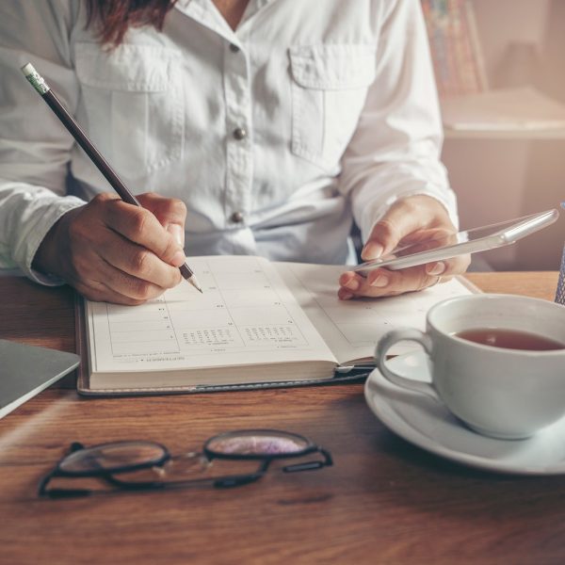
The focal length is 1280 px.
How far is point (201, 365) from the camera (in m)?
0.73
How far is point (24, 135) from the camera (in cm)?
99.9
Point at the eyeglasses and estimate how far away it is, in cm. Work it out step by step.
Location: (160, 460)
Opposite edges: (41, 480), (324, 449)
Apparent span = √((324 − 41)² + (480 − 449)²) = 285 px
Actual span ≈ 14.4 cm
Depth = focal length × actual span / apparent span = 1280 × 14.4 / 285 = 64.7 cm
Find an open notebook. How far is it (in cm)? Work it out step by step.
Location: (242, 329)
Opposite edges: (87, 348), (468, 292)
Apparent span = √((468 − 87)² + (348 − 292)²) = 385 px
Actual span ≈ 23.5 cm
Depth = focal length × actual span / apparent span = 1280 × 23.5 / 385 = 78.1 cm
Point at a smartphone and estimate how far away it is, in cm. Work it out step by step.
Location: (460, 243)
Opposite edges: (351, 269), (558, 215)
Apparent span = √((558 − 351)² + (269 − 215)²) = 214 px
Actual span ≈ 13.3 cm
Depth = focal length × actual span / apparent span = 1280 × 13.3 / 214 = 79.6 cm
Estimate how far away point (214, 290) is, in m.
0.84
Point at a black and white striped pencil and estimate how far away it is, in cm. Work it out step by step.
Location: (91, 150)
Opposite edges: (24, 65), (201, 291)
Apparent span = √((201 − 24)² + (291 − 65)²) = 287 px
Actual span ≈ 18.0 cm
Depth = focal length × actual span / apparent span = 1280 × 18.0 / 287 = 80.3 cm
